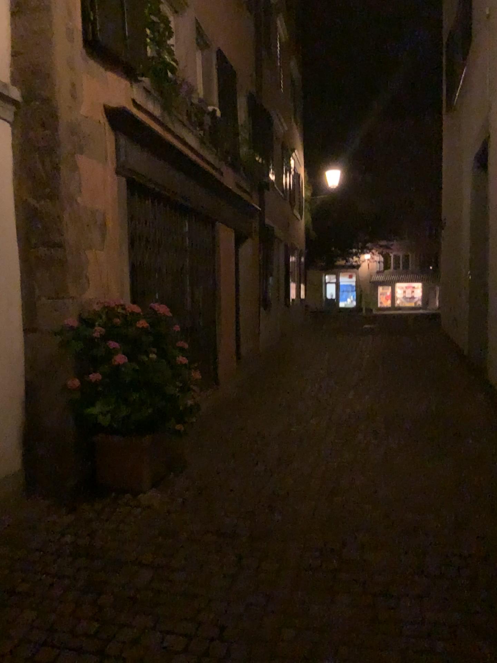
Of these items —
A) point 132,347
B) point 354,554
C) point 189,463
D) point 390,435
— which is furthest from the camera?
point 390,435

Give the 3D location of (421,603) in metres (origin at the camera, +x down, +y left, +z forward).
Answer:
(1.25, -0.78, 2.47)

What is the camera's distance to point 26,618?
7.96 ft

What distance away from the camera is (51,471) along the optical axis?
3736 mm

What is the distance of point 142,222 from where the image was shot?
4.79 m

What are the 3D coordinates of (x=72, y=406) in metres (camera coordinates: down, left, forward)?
(0.54, 1.15, 3.63)

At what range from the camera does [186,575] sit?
2781mm

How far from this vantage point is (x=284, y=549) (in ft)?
9.91

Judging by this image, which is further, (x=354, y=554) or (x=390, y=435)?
(x=390, y=435)

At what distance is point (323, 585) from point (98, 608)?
3.46ft

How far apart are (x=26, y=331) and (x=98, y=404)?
2.33 ft

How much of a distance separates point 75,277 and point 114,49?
5.91 ft

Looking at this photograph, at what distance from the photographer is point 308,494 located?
12.2ft

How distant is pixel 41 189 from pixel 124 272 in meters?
0.99

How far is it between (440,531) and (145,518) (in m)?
1.74

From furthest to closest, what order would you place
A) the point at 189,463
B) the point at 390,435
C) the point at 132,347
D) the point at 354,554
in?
the point at 390,435
the point at 189,463
the point at 132,347
the point at 354,554

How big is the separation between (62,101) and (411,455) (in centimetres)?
361

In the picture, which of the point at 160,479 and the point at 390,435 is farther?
the point at 390,435

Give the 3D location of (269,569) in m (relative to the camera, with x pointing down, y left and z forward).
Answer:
(1.25, -0.11, 2.82)

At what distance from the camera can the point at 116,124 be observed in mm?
4227

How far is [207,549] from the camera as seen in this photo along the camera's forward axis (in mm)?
3031

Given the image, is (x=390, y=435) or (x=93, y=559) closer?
(x=93, y=559)

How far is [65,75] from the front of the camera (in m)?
3.72
